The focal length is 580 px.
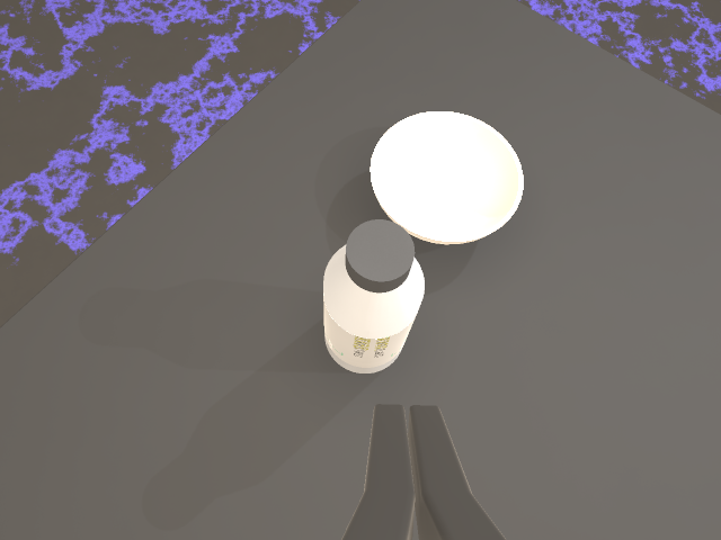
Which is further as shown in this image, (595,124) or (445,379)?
(595,124)

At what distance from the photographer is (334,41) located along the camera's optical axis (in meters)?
0.46

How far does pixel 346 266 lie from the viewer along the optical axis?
256 millimetres

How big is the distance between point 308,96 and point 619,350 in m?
0.28

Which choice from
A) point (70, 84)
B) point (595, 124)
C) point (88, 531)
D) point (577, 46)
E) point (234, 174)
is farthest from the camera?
point (70, 84)

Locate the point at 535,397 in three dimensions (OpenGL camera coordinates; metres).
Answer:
(0.107, -0.078, -0.351)

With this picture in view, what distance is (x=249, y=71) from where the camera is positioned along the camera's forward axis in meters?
1.59

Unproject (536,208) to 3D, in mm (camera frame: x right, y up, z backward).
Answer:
(124, 43, -406)

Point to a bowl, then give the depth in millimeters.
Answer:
(446, 177), 408 millimeters

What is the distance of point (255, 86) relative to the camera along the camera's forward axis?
1.57 meters

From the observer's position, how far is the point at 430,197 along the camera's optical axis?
0.40m

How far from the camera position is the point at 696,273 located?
1.283 ft

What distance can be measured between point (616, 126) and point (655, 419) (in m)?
0.22

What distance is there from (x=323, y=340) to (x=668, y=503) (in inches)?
8.69

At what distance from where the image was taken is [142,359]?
1.144 feet

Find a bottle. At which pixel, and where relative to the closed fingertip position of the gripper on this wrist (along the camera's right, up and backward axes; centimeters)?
[371,296], offset (-0.4, 2.0, -14.4)

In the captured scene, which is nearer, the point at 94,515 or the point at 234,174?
the point at 94,515

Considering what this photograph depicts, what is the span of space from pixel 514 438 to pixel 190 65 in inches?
59.57

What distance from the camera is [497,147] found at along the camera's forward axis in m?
0.39
